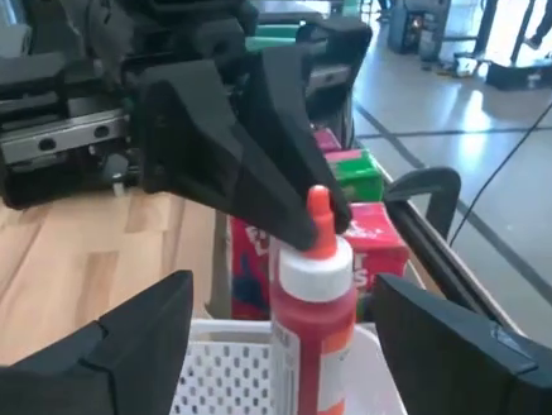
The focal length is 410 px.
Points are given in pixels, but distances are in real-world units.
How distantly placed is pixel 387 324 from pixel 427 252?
32.6 centimetres

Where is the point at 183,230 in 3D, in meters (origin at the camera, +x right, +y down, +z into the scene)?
(-0.100, 0.025, 0.436)

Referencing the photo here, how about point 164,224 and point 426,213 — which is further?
point 426,213

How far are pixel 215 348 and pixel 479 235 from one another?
194.7 centimetres

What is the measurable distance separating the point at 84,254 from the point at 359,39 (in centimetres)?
32.7

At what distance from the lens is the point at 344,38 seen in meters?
0.20

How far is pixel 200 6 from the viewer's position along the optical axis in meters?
0.17

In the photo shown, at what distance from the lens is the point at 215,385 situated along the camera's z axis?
0.788 ft

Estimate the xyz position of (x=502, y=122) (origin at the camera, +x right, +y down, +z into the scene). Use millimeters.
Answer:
(1666, -629, 3127)

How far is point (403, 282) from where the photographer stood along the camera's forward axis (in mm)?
98

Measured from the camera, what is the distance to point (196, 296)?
35.4 centimetres

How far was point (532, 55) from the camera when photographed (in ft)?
12.39

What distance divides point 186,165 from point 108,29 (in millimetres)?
75

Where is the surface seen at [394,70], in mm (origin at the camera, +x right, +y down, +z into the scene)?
(1213, -1407, 4308)

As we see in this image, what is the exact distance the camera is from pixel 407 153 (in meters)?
2.63

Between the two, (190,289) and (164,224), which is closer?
(190,289)

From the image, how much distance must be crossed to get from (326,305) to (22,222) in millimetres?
426

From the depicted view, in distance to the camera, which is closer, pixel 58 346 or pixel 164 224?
pixel 58 346

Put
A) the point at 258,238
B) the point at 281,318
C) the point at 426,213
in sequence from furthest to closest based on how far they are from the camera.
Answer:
the point at 426,213 > the point at 258,238 > the point at 281,318

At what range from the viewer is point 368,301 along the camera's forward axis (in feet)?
0.80

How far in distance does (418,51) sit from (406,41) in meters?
0.18

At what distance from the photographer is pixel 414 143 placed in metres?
2.76

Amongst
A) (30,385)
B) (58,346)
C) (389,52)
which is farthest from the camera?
(389,52)
